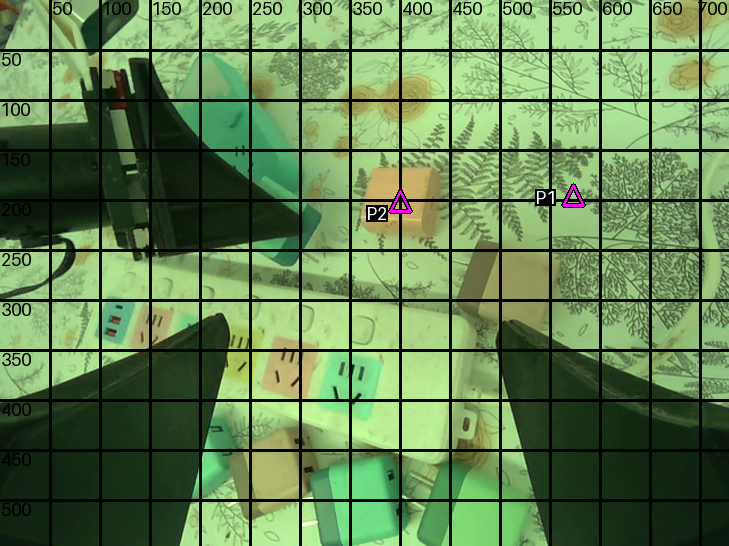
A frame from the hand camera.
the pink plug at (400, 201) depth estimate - 27.8 cm
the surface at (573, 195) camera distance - 26.4 cm
